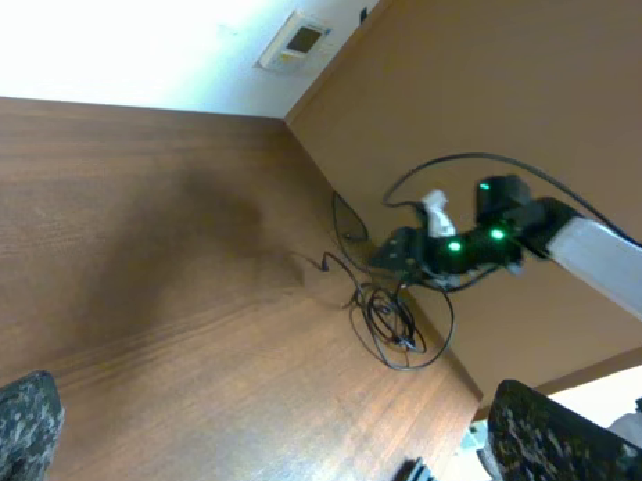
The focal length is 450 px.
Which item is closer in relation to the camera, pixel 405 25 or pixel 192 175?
pixel 192 175

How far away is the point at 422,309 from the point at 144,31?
79.0 centimetres

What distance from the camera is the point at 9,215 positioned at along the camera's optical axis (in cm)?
49.1

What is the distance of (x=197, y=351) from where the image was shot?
0.563 meters

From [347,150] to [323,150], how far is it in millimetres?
67

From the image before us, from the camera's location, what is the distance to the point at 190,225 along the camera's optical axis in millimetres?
692

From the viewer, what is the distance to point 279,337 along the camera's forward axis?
681 millimetres

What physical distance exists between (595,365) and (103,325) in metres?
0.876

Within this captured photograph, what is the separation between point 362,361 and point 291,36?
2.032ft

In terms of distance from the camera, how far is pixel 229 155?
0.884m

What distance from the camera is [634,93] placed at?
794mm

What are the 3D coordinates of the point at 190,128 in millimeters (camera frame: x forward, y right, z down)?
(848, -251, -216)

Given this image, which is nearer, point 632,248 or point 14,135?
point 632,248

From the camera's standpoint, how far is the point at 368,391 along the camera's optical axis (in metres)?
0.748

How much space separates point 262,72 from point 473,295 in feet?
2.128

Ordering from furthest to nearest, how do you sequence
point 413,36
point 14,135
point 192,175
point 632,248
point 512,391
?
point 413,36 → point 192,175 → point 14,135 → point 632,248 → point 512,391

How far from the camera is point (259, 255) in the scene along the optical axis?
0.765 meters

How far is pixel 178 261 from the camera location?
62.9 cm

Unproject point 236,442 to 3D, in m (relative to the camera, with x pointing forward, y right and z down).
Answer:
(0.527, -0.101, 0.241)

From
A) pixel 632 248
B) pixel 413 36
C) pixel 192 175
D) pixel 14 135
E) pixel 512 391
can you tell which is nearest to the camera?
pixel 512 391

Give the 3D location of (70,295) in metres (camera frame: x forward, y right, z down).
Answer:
(0.488, -0.285, 0.063)

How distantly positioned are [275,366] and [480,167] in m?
0.591

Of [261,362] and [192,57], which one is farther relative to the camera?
[192,57]
